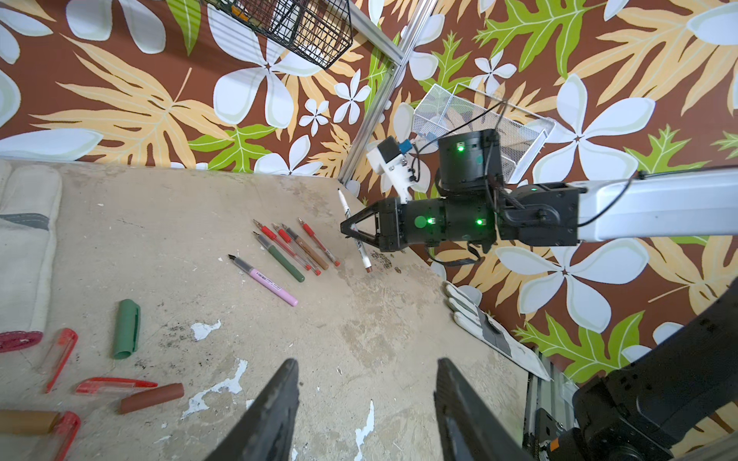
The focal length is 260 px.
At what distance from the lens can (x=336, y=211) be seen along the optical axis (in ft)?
2.224

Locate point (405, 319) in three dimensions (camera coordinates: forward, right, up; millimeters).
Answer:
(484, 71, -160)

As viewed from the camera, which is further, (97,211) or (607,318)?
(607,318)

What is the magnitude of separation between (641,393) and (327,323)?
0.390 meters

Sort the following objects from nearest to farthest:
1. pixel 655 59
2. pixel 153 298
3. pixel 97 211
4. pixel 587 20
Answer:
pixel 153 298 < pixel 97 211 < pixel 655 59 < pixel 587 20

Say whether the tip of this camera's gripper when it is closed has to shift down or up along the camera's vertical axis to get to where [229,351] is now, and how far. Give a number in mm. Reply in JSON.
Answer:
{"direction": "down", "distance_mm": 78}

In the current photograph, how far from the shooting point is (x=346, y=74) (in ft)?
2.239

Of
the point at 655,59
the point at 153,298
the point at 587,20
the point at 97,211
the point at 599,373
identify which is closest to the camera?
the point at 153,298

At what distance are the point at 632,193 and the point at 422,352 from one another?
341 mm

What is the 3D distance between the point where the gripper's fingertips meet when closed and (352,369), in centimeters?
28.4

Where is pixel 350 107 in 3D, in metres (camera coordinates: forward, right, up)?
(0.764, -0.049, 0.334)

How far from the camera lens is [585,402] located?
35.1 cm

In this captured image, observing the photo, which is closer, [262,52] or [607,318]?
[262,52]

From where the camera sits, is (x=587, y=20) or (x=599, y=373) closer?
(x=587, y=20)

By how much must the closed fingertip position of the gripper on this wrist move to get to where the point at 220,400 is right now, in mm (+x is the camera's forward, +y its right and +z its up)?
(155, -143, -106)

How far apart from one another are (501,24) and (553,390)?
0.782m

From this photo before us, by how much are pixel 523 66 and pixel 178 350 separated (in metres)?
0.800

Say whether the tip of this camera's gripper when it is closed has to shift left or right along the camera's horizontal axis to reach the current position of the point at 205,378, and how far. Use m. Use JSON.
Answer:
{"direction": "left", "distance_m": 0.162}

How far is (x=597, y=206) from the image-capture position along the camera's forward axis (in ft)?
0.853

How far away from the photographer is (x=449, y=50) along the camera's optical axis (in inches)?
27.38

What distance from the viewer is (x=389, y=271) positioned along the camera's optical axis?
1.903 feet

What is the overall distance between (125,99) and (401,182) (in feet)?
1.486

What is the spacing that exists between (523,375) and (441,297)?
8.37 inches

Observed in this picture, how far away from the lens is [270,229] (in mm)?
471

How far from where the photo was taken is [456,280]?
749mm

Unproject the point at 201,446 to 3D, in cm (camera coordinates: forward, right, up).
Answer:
(22.0, -14.2, -17.5)

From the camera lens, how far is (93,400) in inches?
8.20
